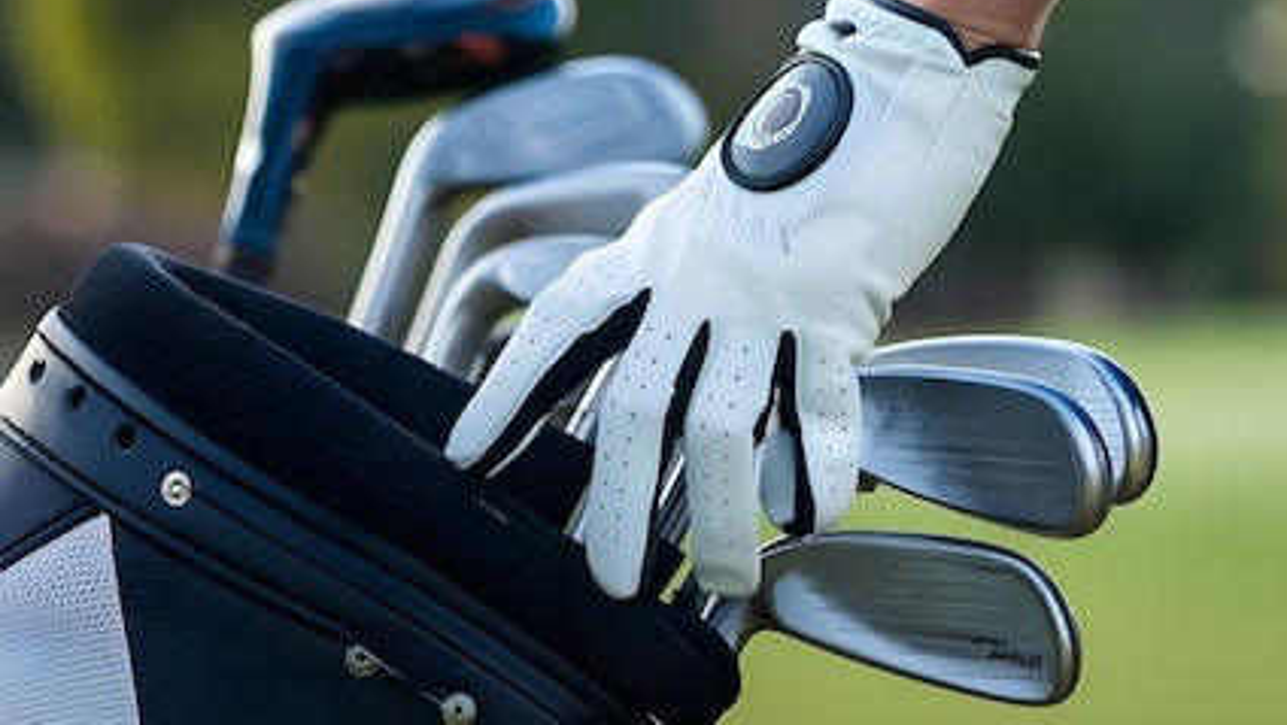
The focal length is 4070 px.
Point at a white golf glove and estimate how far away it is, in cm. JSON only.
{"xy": [757, 292], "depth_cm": 102.9}
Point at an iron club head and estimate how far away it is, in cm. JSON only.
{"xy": [918, 611], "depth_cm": 106.8}
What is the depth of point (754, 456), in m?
1.021
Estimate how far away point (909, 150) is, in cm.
105.3
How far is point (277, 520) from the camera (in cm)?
101.5
